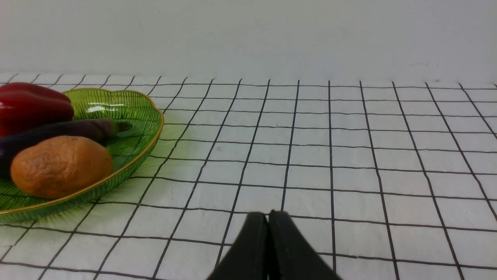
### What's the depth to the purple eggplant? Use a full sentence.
Measured from the camera, the purple eggplant is 43.6 cm away.

